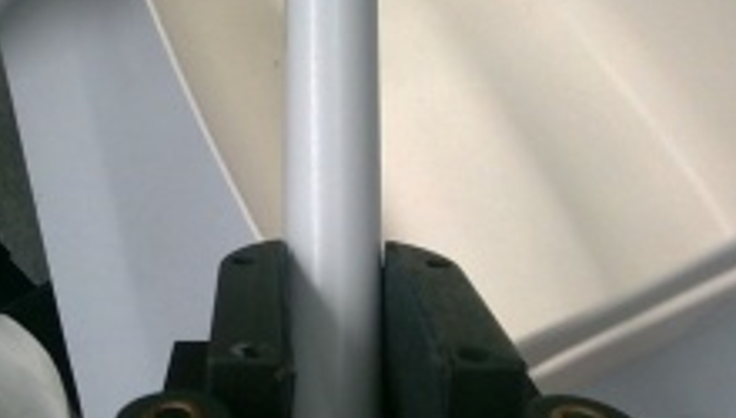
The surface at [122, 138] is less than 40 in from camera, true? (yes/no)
Yes.

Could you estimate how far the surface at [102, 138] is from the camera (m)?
Close to 0.406 m.

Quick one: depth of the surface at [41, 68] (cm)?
I'd say 43.8 cm.

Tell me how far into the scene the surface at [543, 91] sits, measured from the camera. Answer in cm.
Close to 35.7 cm.

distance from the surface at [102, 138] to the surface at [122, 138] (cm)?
That's roughly 1.3 cm.

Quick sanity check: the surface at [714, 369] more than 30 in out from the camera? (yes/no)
No.

